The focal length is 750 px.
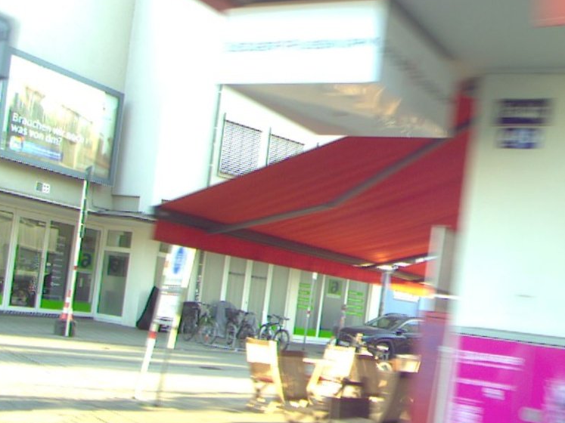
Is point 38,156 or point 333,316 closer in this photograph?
point 38,156

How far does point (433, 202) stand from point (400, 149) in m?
1.68

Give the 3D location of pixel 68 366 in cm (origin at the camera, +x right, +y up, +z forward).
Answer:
(-373, -269, 1409)

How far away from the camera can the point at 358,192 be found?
724cm

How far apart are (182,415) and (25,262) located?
1505 centimetres

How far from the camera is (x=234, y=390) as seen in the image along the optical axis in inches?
518

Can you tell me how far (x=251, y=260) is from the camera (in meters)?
9.01

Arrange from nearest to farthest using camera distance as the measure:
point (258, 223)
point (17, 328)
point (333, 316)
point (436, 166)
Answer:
point (436, 166), point (258, 223), point (17, 328), point (333, 316)

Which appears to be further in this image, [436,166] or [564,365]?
[436,166]

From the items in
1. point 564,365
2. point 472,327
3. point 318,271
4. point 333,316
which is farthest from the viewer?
point 333,316

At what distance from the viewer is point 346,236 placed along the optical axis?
936 cm

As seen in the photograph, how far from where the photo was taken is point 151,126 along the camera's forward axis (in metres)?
24.8

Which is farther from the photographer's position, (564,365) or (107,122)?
(107,122)

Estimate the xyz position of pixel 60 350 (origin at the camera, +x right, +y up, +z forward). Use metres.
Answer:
(-4.69, -2.93, 17.24)

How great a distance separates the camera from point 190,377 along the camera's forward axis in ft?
47.9

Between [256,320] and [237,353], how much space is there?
4306 millimetres

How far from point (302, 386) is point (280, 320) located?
48.9 feet

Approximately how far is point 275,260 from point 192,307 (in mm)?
15073

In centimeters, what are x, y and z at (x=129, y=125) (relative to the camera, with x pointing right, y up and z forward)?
(-454, 248, 2532)

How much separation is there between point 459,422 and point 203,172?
816 inches

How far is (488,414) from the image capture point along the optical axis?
4830 mm

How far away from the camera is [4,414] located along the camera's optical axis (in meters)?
8.22

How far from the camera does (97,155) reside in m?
24.4
